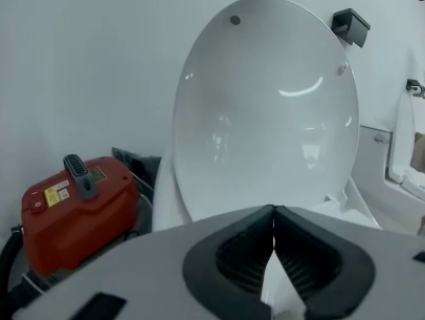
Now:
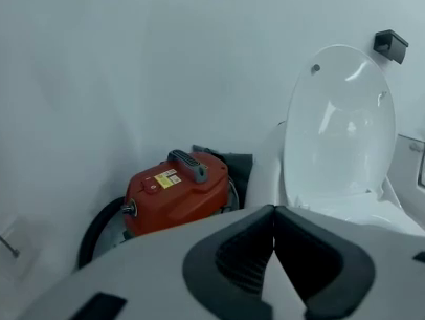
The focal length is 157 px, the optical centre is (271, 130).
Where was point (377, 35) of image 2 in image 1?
[335, 15]
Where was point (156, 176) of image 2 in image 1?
[46, 190]
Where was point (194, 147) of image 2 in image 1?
[113, 150]
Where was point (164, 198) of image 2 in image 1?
[47, 220]
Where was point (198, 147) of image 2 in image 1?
[117, 150]
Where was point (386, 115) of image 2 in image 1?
[347, 97]
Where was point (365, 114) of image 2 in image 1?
[318, 95]
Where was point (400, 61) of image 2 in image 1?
[361, 44]
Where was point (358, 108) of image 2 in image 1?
[307, 85]
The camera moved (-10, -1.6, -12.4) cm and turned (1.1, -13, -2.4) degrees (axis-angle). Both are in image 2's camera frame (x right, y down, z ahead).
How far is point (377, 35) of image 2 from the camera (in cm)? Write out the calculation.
In image 1: (335, 15)
Lens distortion: too large to triangulate
Depth ≈ 66.4 cm
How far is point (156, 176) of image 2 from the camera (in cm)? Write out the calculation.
In image 1: (46, 190)
Lens distortion: too large to triangulate
Depth ≈ 33.4 cm
